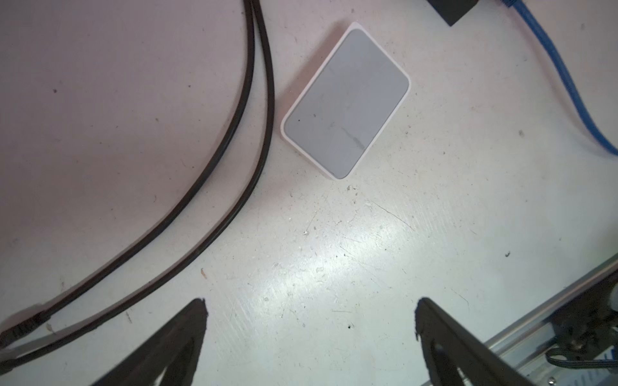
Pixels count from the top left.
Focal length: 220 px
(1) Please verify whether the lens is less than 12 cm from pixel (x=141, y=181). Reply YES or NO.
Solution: NO
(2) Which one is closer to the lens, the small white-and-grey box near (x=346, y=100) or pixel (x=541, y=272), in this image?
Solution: the small white-and-grey box near (x=346, y=100)
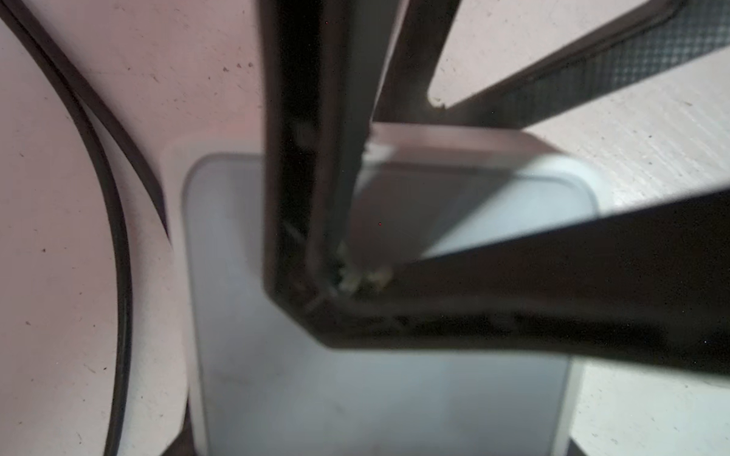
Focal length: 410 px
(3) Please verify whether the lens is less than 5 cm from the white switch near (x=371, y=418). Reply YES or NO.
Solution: NO
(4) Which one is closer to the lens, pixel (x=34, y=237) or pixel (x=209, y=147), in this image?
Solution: pixel (x=209, y=147)
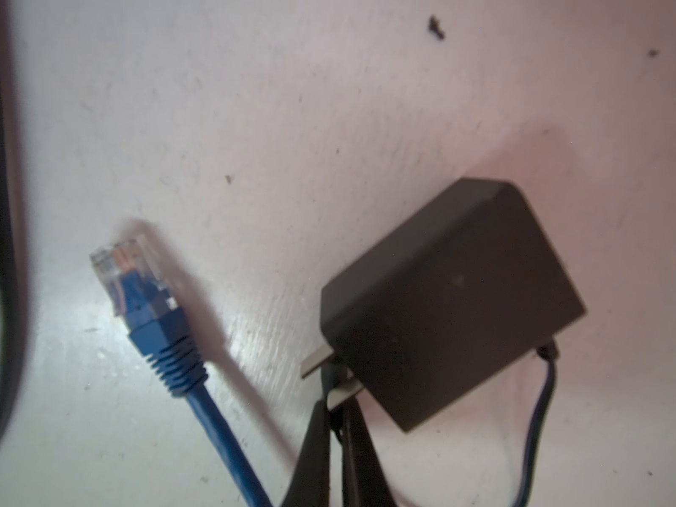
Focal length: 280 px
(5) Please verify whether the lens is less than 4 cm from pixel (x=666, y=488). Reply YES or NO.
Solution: NO
